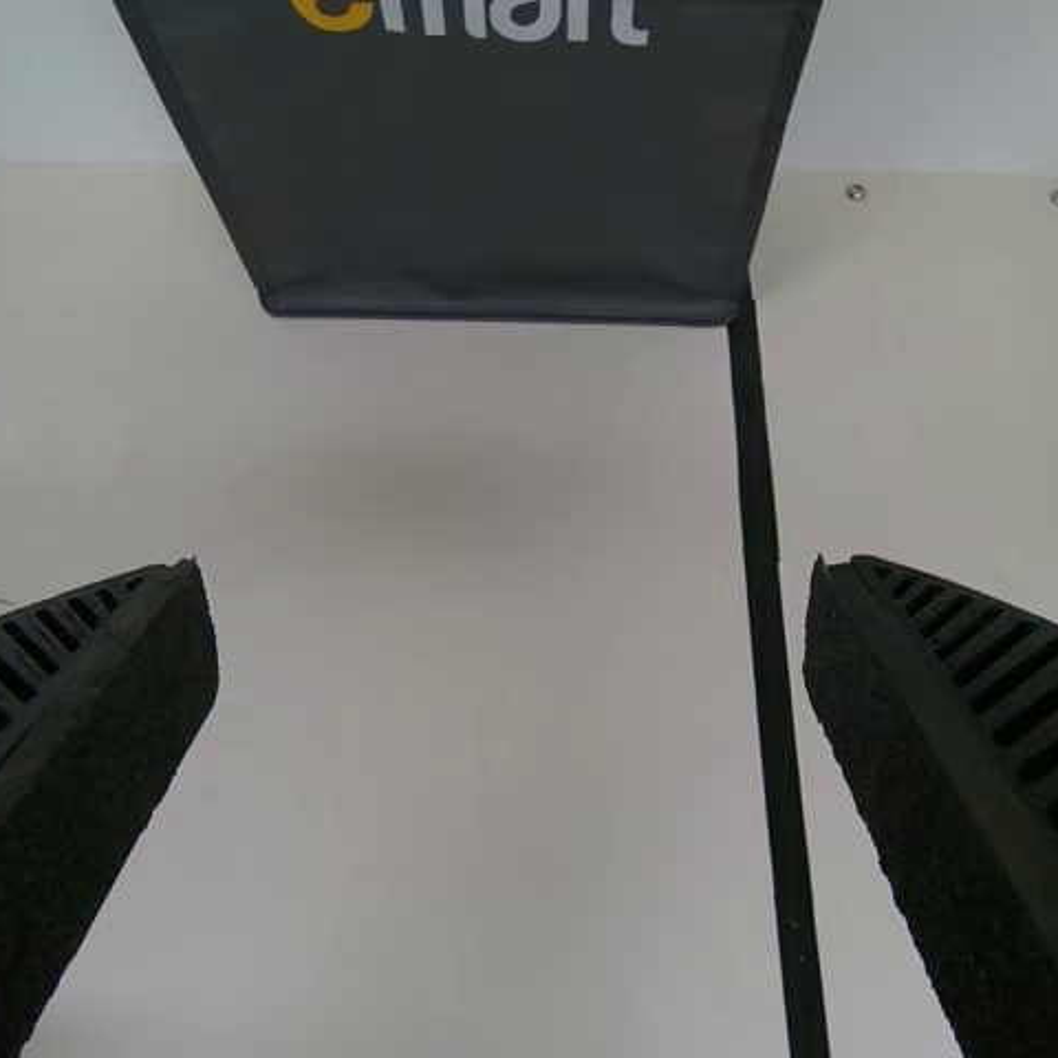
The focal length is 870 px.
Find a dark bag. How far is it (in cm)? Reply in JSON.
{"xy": [499, 159], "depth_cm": 43.6}
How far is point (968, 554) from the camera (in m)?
0.48
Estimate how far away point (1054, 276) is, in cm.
56.9
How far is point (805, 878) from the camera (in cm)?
40.7
